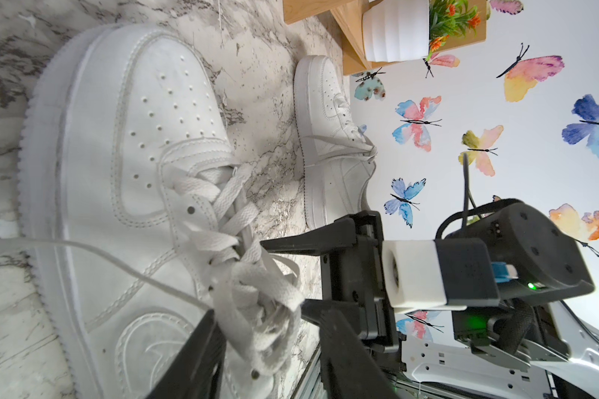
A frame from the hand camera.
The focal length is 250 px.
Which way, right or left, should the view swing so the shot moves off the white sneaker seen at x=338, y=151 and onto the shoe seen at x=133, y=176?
left
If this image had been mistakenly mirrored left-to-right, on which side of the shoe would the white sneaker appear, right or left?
left
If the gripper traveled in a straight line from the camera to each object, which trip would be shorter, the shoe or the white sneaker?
the shoe
